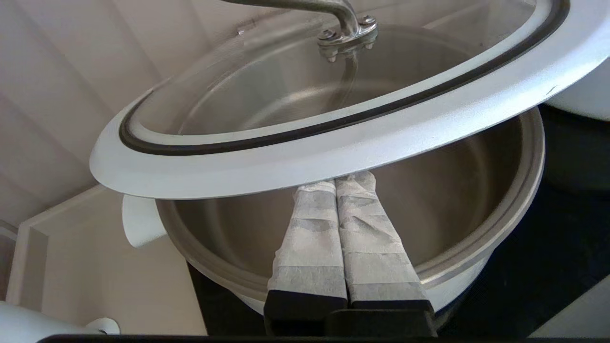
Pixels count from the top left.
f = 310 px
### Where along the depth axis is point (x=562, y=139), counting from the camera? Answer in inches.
13.1 inches

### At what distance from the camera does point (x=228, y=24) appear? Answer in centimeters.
38.9 centimeters

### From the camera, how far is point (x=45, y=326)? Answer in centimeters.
25.7 centimeters

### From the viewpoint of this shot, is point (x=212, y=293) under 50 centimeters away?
yes

